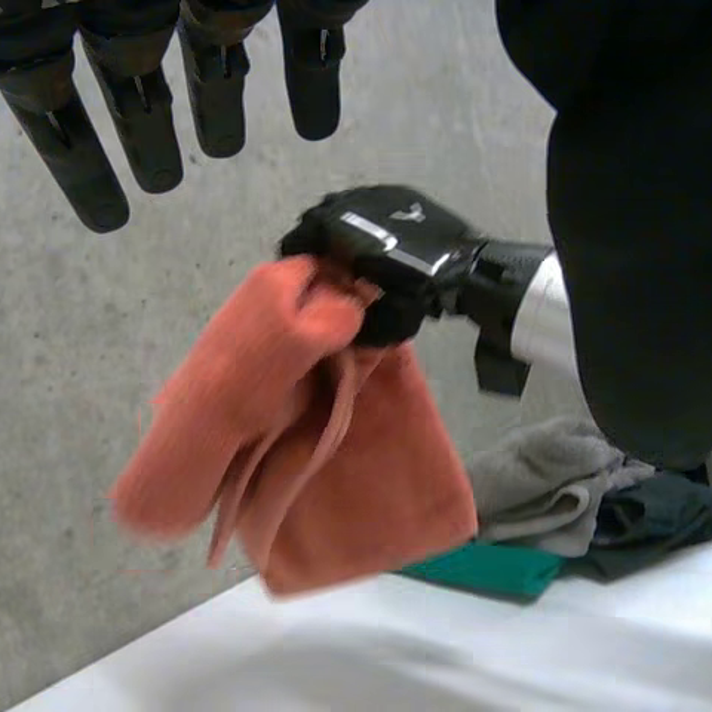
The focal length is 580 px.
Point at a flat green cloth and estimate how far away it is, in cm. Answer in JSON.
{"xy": [487, 567], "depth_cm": 63.6}
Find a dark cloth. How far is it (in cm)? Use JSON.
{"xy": [657, 512], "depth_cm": 59.7}
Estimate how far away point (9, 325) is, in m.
0.637
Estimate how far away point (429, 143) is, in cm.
120.9
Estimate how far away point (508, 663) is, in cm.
50.1
